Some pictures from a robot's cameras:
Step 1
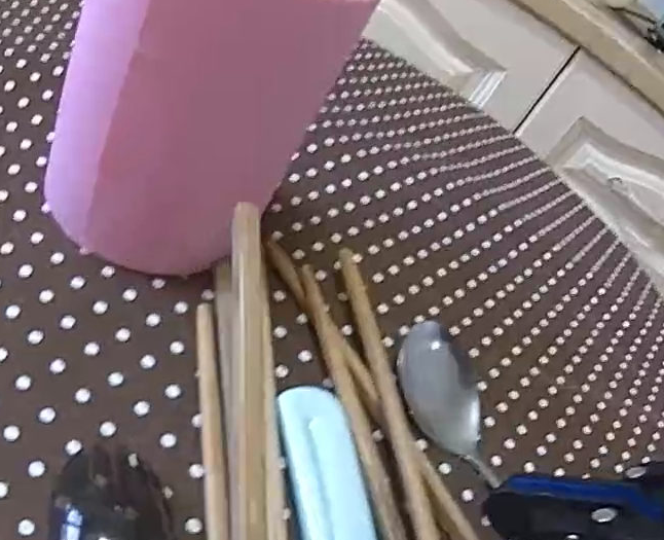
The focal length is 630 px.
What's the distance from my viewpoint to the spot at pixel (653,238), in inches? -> 30.5 inches.
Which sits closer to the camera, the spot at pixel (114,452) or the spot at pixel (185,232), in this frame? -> The spot at pixel (114,452).
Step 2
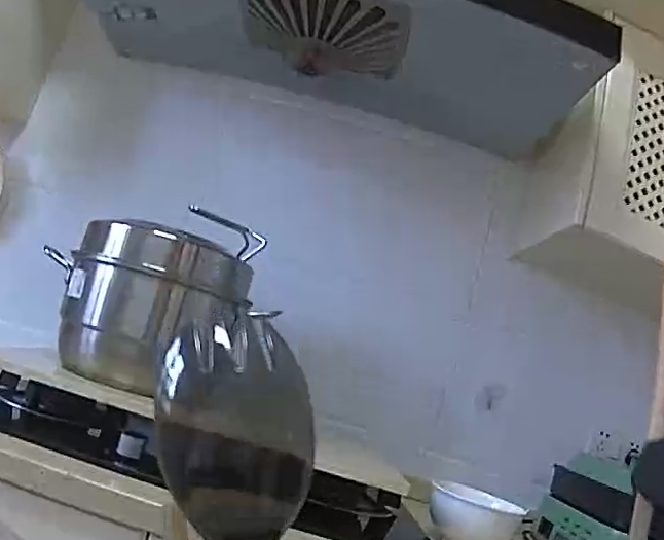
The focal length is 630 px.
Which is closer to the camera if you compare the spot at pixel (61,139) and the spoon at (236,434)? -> The spoon at (236,434).
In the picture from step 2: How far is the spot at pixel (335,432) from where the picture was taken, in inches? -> 46.9 inches.
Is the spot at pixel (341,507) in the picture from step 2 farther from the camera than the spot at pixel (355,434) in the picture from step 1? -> Yes.
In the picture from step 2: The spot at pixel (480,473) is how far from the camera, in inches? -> 47.1 inches.
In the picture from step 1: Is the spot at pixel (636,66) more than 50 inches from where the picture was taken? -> No.
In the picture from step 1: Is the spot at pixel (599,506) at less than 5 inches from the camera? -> No.
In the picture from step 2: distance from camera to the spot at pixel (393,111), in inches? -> 50.1 inches.
